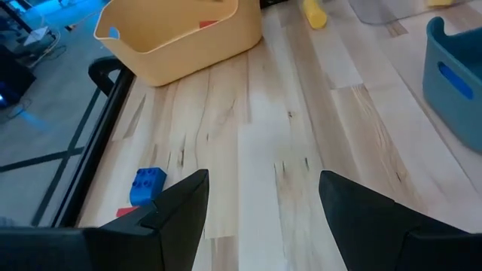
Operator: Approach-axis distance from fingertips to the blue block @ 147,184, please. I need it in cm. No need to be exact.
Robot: Along the tool axis, the blue block @ 147,184 sits beyond the tool tip by 16 cm.
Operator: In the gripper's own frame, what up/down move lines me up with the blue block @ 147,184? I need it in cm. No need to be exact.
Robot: In the gripper's own frame, the vertical correction needed to align with the blue block @ 147,184 is 10 cm down.
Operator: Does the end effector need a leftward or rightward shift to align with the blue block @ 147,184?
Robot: From the hand's current position, the blue block @ 147,184 is to the left.
